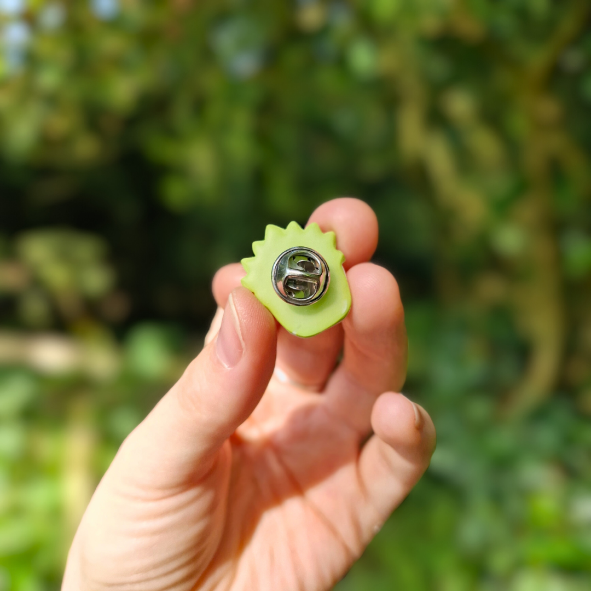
Out of the point at (x=276, y=405) and the point at (x=282, y=255), the one further from the camera is the point at (x=276, y=405).
Seen from the camera, of the green enamel pin and the point at (x=345, y=456) the further one is the point at (x=345, y=456).
Seen from the camera, the point at (x=291, y=443) lies at a depth of 19 centimeters.
The vector from the point at (x=276, y=405) to the point at (x=282, y=255) has a length of 4 centimeters.
The distance separating the point at (x=291, y=443) and the green enamel pin seen at (x=299, y=278) is roughly 5 centimeters.
